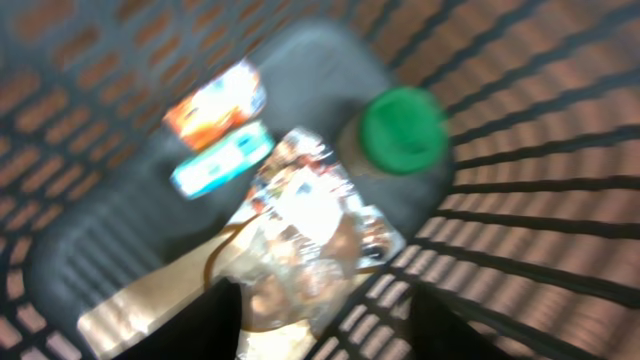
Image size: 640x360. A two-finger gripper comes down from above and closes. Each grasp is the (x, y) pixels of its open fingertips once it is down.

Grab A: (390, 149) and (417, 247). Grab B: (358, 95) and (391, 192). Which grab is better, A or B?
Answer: B

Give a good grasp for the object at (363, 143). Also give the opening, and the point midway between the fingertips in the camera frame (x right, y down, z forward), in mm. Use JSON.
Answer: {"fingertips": [[363, 93], [414, 186]], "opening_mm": 89, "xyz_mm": [57, -35, 273]}

